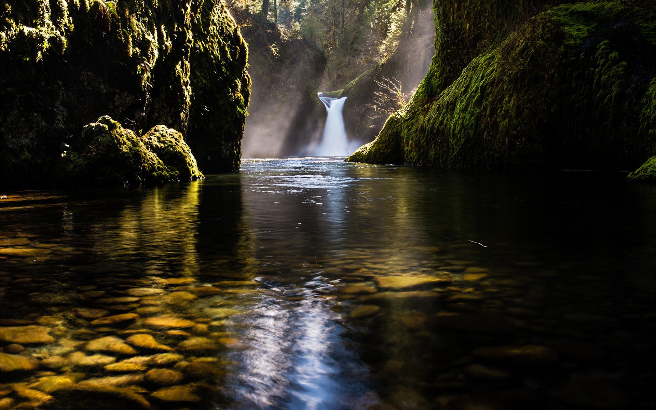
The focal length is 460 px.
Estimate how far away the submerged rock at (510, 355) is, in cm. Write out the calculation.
Endpoints: (473, 355), (557, 355)
True size ≈ 26.6 cm
Apparent size = 557 - 473 = 84 px
Depth = focal length * true size / apparent size = 460 * 26.6 / 84 = 145.7 cm
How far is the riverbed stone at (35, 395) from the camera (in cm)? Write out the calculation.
Endpoints: (12, 387), (53, 399)
True size ≈ 11.9 cm
Apparent size = sqrt((53 - 12)^2 + (399 - 387)^2) = 43 px
Depth = focal length * true size / apparent size = 460 * 11.9 / 43 = 127.3 cm
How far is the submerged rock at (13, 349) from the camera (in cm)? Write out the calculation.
Endpoints: (2, 347), (24, 349)
True size ≈ 7.4 cm
Apparent size = sqrt((24 - 2)^2 + (349 - 347)^2) = 22 px
Depth = focal length * true size / apparent size = 460 * 7.4 / 22 = 154.7 cm
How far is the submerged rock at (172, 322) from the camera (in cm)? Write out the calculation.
Endpoints: (143, 323), (194, 322)
True size ≈ 19.9 cm
Apparent size = sqrt((194 - 143)^2 + (323 - 322)^2) = 51 px
Depth = focal length * true size / apparent size = 460 * 19.9 / 51 = 179.5 cm
